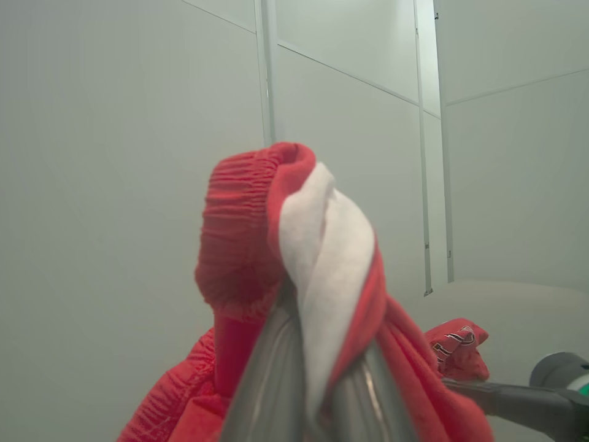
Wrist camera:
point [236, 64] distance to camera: 0.740 m
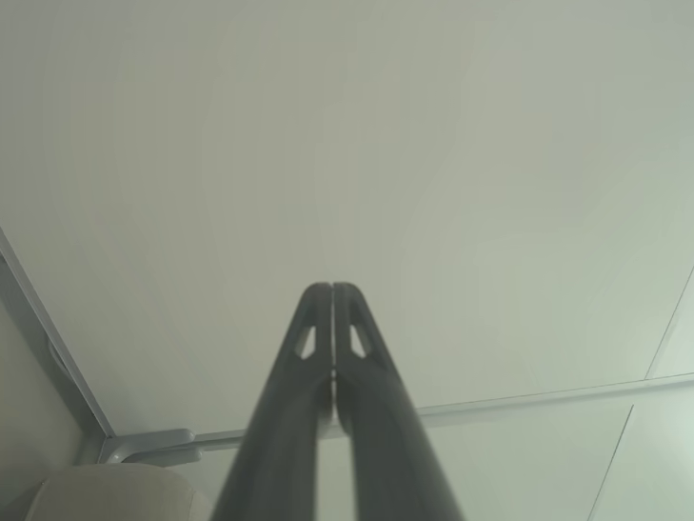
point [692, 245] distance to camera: 0.738 m
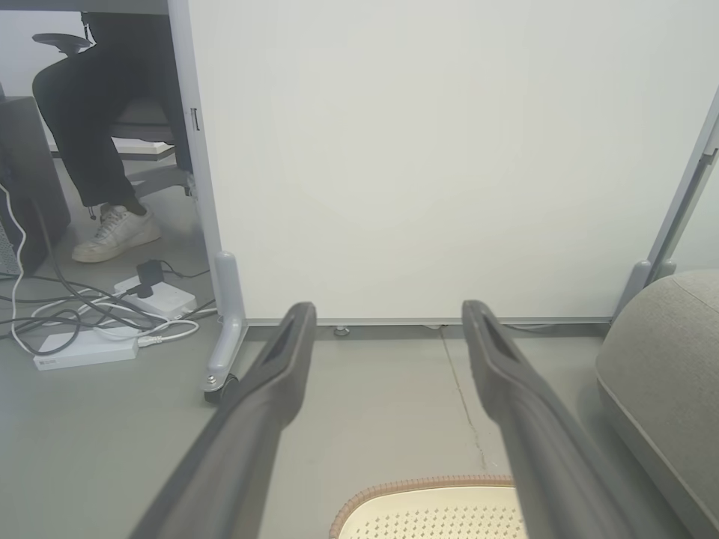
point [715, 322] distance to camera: 0.420 m
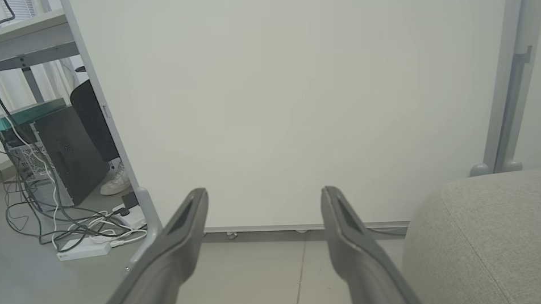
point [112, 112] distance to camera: 0.732 m
